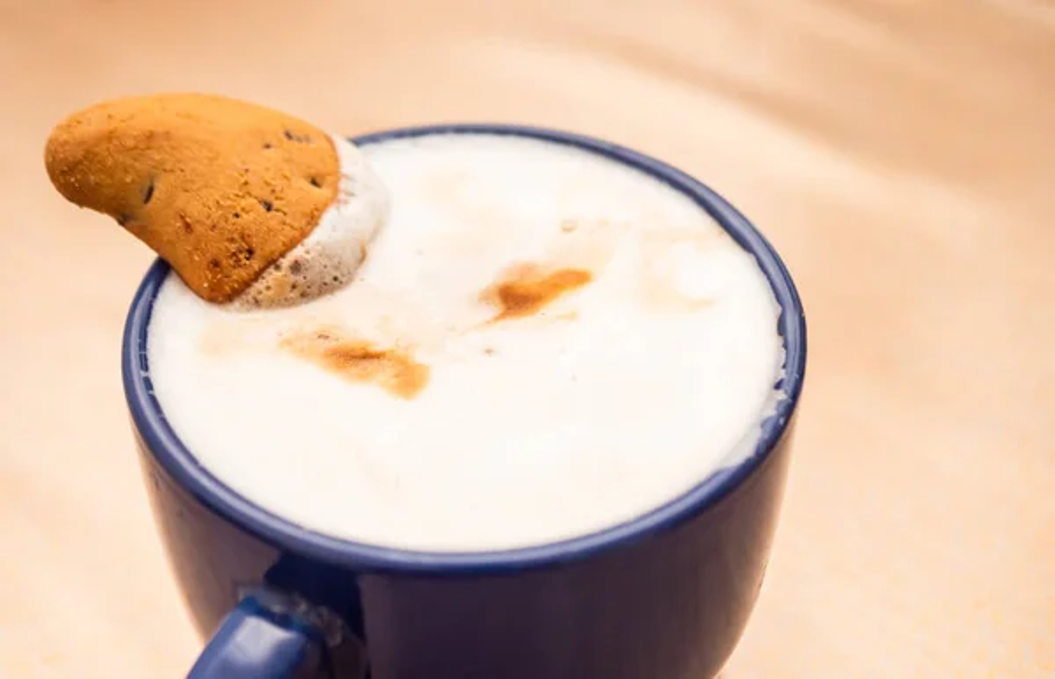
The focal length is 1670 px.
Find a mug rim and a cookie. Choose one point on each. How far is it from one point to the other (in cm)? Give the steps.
Mug rim: pixel (517, 556), depth ≈ 19.6 cm
Cookie: pixel (222, 192), depth ≈ 24.2 cm
Difference across the image ≈ 6.4 cm
Depth difference = 24.2 - 19.6 = 4.6 cm
Distance = √(difference across the image² + depth difference²) = √(6.4² + 4.6²) = 7.9 cm
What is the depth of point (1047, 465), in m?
0.327
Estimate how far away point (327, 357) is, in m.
0.227
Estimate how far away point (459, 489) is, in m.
0.207
